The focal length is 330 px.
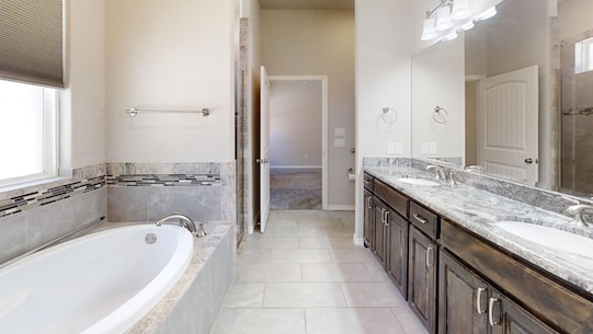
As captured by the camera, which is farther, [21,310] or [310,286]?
[310,286]

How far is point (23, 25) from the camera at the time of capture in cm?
178

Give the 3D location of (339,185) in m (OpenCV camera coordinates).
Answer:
(0.70, 0.30, 5.36)

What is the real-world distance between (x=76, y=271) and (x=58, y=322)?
0.30 m

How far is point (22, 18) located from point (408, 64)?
3322 millimetres

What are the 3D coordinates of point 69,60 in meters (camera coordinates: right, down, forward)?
(-1.56, -0.73, 2.20)

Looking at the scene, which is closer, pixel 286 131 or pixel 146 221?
pixel 146 221

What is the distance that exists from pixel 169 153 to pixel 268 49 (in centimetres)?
314

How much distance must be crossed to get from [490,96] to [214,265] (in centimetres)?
223

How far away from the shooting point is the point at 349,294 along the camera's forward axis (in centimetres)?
257

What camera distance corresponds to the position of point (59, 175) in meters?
2.22

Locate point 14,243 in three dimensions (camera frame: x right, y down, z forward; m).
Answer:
(-1.55, 0.42, 1.78)

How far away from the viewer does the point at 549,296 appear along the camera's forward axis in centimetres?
103

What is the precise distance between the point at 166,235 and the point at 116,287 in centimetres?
43

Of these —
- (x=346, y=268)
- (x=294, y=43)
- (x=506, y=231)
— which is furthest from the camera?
(x=294, y=43)

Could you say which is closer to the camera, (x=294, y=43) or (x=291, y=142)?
(x=294, y=43)

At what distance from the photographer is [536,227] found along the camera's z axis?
1.47m

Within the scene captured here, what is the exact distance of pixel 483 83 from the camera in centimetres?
240

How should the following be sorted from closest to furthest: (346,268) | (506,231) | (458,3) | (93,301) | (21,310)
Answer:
(506,231) → (21,310) → (93,301) → (458,3) → (346,268)

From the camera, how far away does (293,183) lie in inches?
323

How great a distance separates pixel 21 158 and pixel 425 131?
132 inches

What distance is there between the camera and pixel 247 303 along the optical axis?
2408mm

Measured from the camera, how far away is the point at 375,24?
3.57 meters
